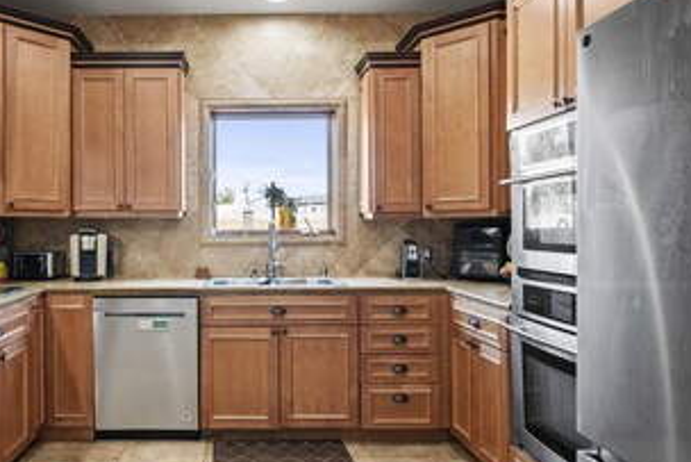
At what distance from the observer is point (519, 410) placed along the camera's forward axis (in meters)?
2.50

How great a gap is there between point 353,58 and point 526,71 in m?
1.65

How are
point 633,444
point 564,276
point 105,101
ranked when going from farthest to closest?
point 105,101, point 564,276, point 633,444

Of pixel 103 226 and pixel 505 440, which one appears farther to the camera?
pixel 103 226

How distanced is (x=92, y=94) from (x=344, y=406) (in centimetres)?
251

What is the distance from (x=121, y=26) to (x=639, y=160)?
3.47 meters

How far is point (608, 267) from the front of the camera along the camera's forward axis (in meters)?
1.44

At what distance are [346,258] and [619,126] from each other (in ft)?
8.62

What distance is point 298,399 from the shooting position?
316cm

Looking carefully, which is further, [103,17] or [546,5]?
[103,17]

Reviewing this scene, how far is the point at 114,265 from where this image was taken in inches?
140

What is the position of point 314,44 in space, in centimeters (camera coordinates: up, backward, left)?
(134, -391, 27)

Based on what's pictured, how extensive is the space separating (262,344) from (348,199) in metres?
1.30

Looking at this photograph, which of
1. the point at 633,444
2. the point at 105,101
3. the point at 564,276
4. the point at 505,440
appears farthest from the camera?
the point at 105,101

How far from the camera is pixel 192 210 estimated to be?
3.70m

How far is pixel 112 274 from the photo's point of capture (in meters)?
3.54

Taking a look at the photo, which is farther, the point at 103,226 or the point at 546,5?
the point at 103,226

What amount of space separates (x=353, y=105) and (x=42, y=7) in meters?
2.31

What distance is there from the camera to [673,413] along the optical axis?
1253 mm

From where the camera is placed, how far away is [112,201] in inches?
129

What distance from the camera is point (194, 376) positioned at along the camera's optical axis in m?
3.03

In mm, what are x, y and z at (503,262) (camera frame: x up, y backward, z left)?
(-192, -3508, -879)

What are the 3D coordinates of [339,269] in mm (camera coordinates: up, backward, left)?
(-277, -3925, 96)
